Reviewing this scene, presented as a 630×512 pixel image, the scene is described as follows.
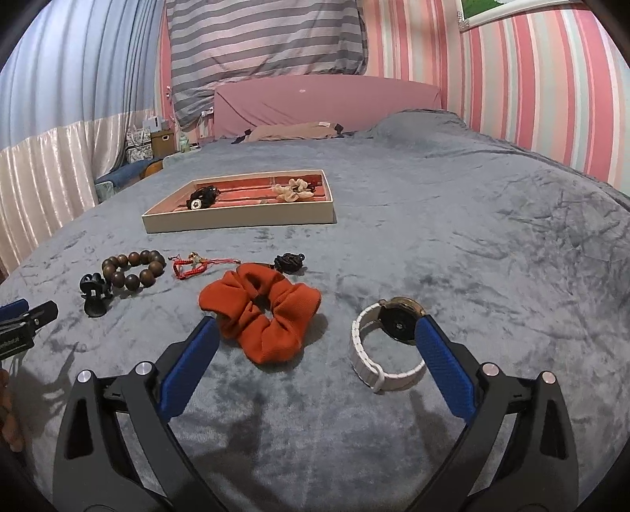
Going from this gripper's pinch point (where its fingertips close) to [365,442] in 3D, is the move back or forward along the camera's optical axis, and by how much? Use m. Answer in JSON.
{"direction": "back", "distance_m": 0.019}

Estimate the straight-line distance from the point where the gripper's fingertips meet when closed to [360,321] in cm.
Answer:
6.0

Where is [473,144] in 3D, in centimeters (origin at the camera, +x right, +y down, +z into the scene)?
(53.5, -35.7, 63.9)

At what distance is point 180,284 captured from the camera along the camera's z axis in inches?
9.26

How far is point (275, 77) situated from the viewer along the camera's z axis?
1644 mm

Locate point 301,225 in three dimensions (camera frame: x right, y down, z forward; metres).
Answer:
(-0.021, -0.037, 0.359)

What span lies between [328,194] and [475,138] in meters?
1.215

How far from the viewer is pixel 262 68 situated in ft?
5.266

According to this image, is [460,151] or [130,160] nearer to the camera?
[460,151]

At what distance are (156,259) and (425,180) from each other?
615 mm

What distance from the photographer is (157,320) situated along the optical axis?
188 mm

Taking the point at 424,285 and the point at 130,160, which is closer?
the point at 424,285

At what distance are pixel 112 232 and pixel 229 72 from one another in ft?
6.449

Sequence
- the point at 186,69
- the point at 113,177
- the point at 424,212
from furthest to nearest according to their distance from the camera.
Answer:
the point at 186,69, the point at 113,177, the point at 424,212

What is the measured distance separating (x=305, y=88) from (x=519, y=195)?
185.4 centimetres

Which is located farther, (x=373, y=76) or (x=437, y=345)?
(x=373, y=76)

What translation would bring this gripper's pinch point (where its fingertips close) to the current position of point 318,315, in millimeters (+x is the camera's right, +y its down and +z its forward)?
(2, 20, 80)

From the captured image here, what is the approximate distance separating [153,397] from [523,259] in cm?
41.0

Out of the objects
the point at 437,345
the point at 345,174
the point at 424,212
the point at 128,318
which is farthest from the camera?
the point at 345,174

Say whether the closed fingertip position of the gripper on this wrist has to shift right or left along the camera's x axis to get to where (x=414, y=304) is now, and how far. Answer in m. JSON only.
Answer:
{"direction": "right", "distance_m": 0.076}

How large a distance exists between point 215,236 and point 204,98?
2.104 m

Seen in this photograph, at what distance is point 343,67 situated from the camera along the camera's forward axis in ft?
5.270

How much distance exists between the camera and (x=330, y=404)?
0.136 m

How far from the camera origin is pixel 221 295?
172 millimetres

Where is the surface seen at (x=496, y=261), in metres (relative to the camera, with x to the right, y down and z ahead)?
(0.245, 0.015, 0.262)

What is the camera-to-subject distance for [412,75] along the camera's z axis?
1.632m

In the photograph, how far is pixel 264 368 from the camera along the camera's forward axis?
6.32 inches
